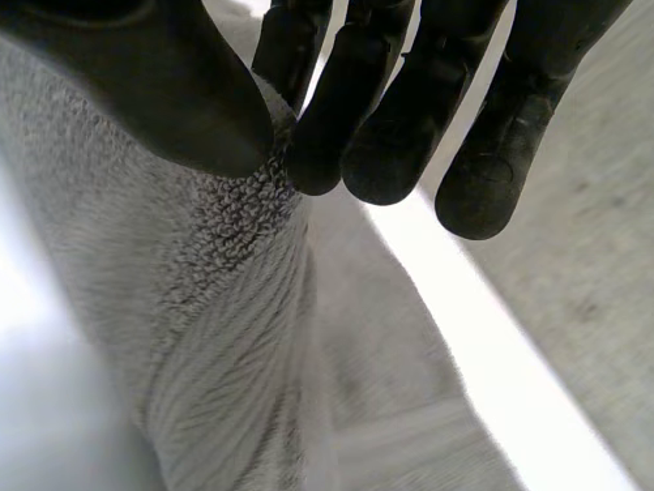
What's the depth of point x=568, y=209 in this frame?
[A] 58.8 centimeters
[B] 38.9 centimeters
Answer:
[A] 58.8 centimeters
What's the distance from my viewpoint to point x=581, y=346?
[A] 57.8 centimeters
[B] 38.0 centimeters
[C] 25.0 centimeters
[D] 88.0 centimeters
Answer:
[A] 57.8 centimeters
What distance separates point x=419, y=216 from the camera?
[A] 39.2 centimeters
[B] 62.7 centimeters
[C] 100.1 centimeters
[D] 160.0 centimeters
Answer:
[B] 62.7 centimeters
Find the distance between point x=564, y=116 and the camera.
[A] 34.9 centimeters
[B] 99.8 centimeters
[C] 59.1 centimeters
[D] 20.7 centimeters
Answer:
[C] 59.1 centimeters
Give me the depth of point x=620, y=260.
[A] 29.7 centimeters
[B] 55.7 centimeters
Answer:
[B] 55.7 centimeters
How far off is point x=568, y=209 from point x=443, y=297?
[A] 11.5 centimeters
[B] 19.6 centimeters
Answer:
[B] 19.6 centimeters
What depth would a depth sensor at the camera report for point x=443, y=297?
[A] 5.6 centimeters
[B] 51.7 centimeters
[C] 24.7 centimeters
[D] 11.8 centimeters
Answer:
[B] 51.7 centimeters
